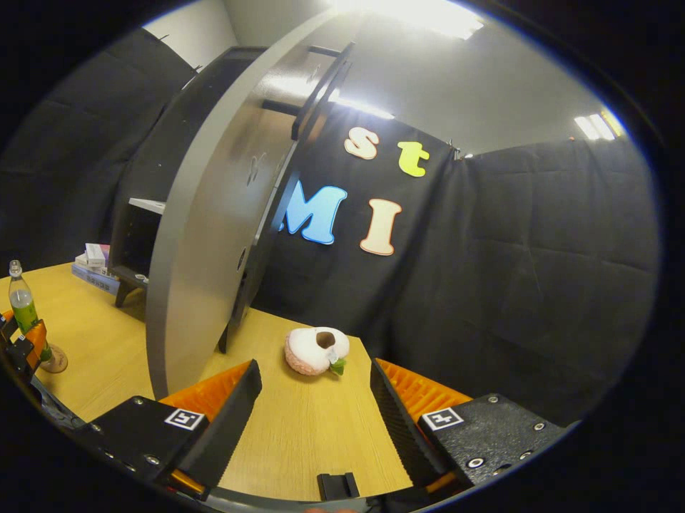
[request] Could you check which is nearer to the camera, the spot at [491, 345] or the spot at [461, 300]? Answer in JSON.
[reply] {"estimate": "spot at [491, 345]"}
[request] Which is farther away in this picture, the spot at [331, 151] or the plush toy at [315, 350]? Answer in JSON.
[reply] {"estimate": "spot at [331, 151]"}
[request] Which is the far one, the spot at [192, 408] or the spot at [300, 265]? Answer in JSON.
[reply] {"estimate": "spot at [300, 265]"}
